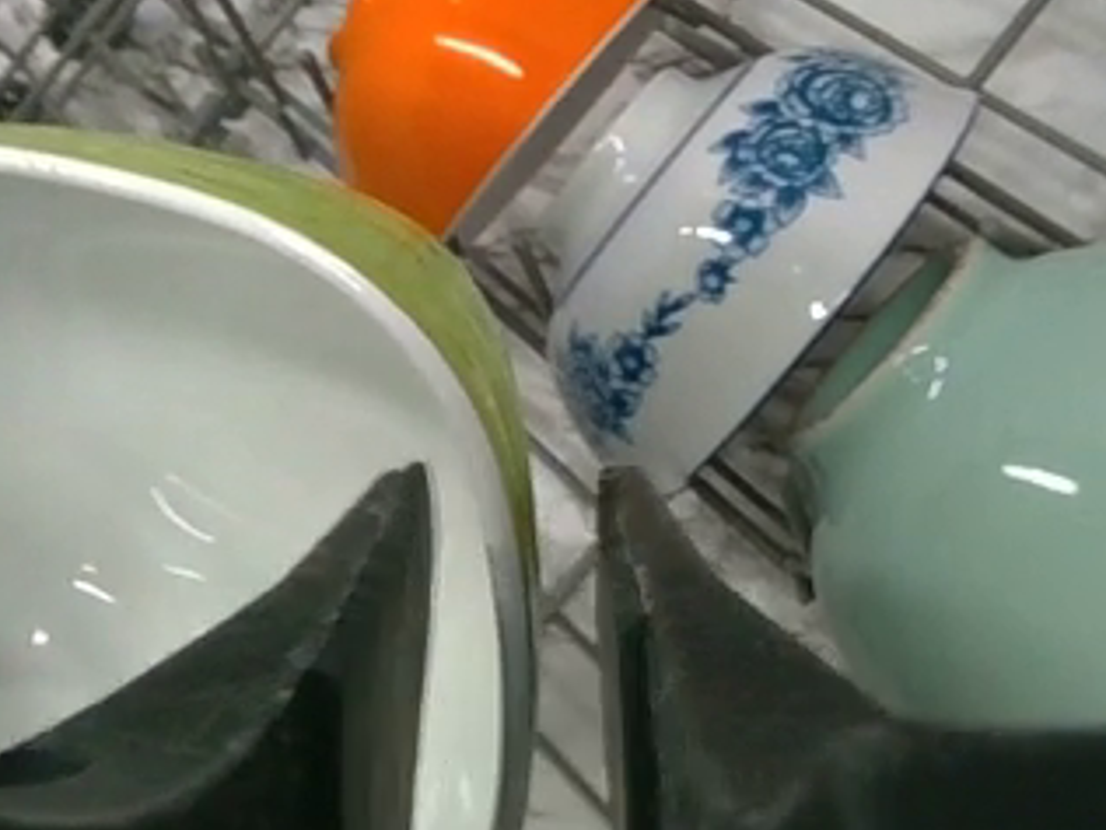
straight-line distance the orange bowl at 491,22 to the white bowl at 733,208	8 cm
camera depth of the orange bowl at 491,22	31 cm
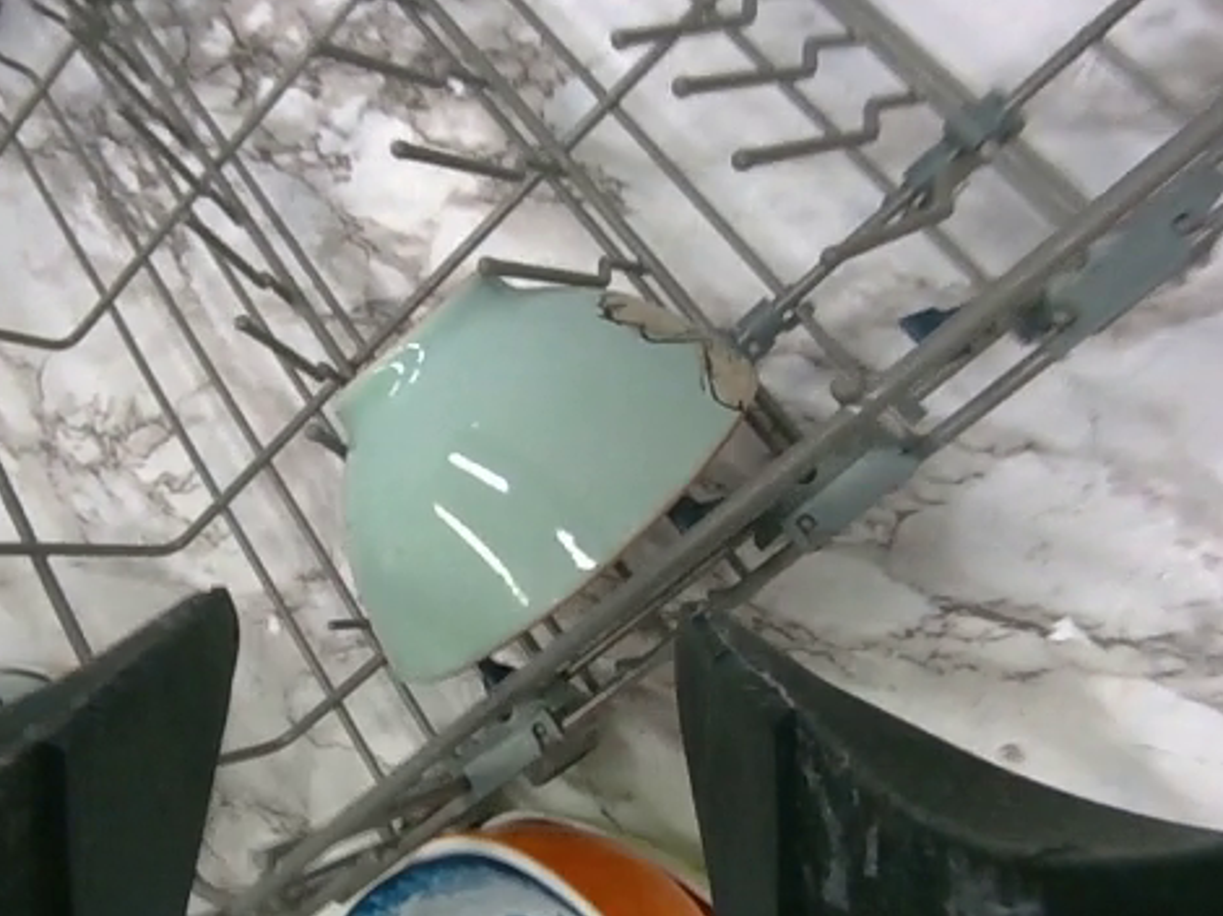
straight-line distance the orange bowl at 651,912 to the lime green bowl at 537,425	13 cm
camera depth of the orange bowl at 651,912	25 cm
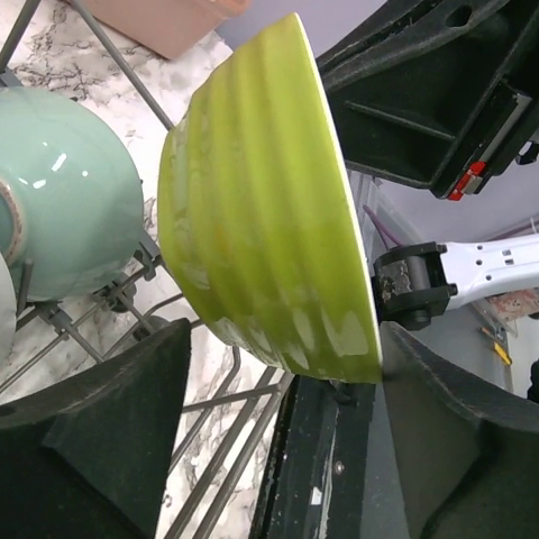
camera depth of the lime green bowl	10 cm
